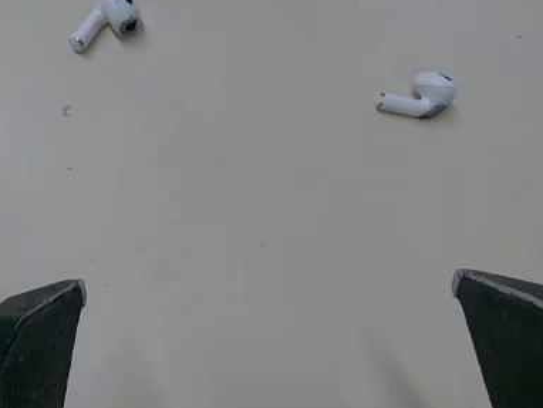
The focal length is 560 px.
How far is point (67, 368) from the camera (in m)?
0.094
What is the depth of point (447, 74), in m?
0.216
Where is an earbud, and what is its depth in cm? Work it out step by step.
Location: (117, 9)
Opposite edges: (71, 35), (134, 3)
Size in pixels = √((134 − 71)² + (35 − 3)²) = 71 px
Physical size ≈ 2.7 cm
Depth = focal length × physical size / size in pixels = 560 × 2.7 / 71 = 21.3 cm
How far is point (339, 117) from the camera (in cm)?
20.3
